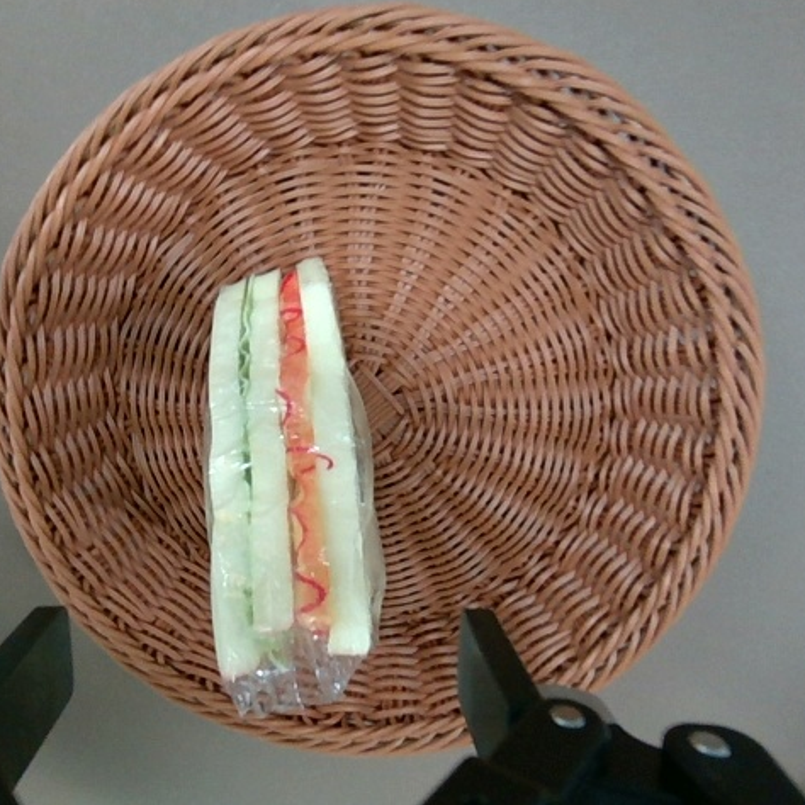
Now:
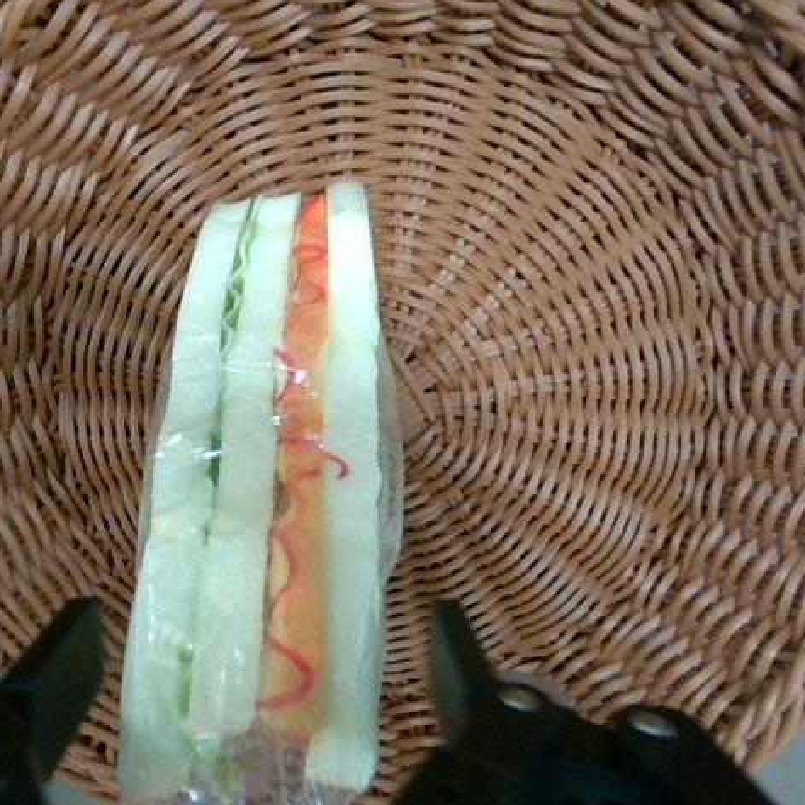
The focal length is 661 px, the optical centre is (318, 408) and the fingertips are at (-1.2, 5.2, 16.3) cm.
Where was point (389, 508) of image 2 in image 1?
[363, 484]
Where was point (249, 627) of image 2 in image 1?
[282, 567]
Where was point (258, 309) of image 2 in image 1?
[262, 363]
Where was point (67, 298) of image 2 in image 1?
[126, 365]
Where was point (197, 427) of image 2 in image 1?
[233, 449]
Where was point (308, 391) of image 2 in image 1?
[301, 415]
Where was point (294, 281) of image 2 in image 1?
[283, 337]
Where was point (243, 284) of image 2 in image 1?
[249, 345]
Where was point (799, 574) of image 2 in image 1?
[679, 486]
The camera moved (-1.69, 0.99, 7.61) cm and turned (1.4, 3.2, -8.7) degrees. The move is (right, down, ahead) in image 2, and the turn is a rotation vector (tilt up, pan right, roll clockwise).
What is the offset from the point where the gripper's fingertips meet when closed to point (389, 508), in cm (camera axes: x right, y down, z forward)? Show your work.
In image 1: (363, 484)
Lens distortion: small
Corrected for the turn = (363, 484) rotated by (-1.4, -3.2, 8.7) degrees = (313, 503)
Disparity in x = 313 - 389 = -76 px
Pixels from centre = 313 - 318 = -5 px
Depth = (focal length * move right - pixels from centre * move ahead) / disparity = (661 * (-1.69) - (-5) * 7.61) / (-76) = (-1117.09 - (-38.05)) / (-76) = -1079.04 / (-76) = 14.2 cm
Right of the camera = (x - centre x) * depth / focal length = (389 - 318) * 14.2 / 661 = 1.5 cm
Down from the camera = (y - centre y) * depth / focal length = (508 - 408) * 14.2 / 661 = 2.1 cm
From the fingertips = (right, down, depth) - fingertips = (1.5, 2.1, 14.2) - (-1.2, 5.2, 16.3) = (2.7, -3.1, -2.1) cm
Between the fingers? no
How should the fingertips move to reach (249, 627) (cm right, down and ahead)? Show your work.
In image 1: (282, 567)
Lens distortion: small
Corrected for the turn = (282, 567) rotated by (-1.4, -3.2, 8.7) degrees = (219, 575)
Disparity in y = 575 - 627 = -52 px
Pixels from centre = 575 - 408 = 167 px
Depth = (focal length * move down - pixels from centre * move ahead) / disparity = (661 * 0.99 - 167 * 7.61) / (-52) = (654.39 - 1270.87) / (-52) = -616.48 / (-52) = 11.9 cm
Right of the camera = (x - centre x) * depth / focal length = (249 - 318) * 11.9 / 661 = -1.2 cm
Down from the camera = (y - centre y) * depth / focal length = (627 - 408) * 11.9 / 661 = 3.9 cm
From the fingertips = (right, down, depth) - fingertips = (-1.2, 3.9, 11.9) - (-1.2, 5.2, 16.3) = (0.0, -1.3, -4.4) cm
Between the fingers? no
